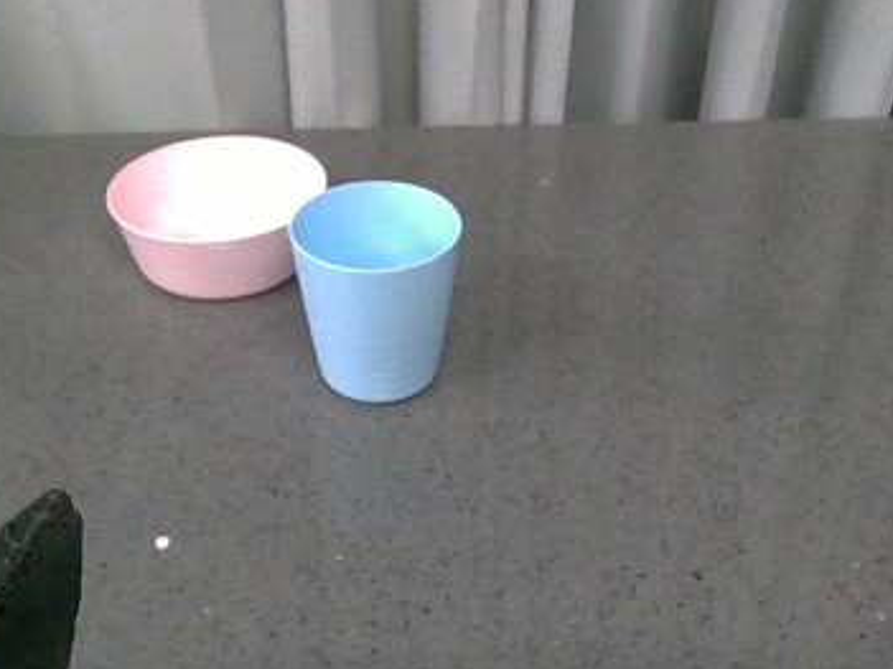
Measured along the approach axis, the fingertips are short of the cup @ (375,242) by 36.0 cm.
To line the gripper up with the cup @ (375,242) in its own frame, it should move 2.8 cm left and 15.8 cm down.
